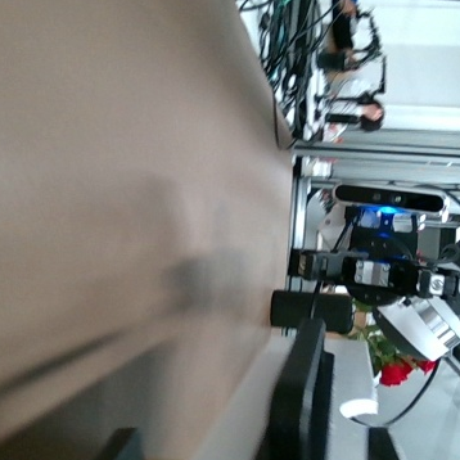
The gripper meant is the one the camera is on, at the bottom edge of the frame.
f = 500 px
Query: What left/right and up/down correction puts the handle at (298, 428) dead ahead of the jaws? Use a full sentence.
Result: Centering the claw on the handle at (298, 428) means moving it 14 millimetres right and 12 millimetres up.
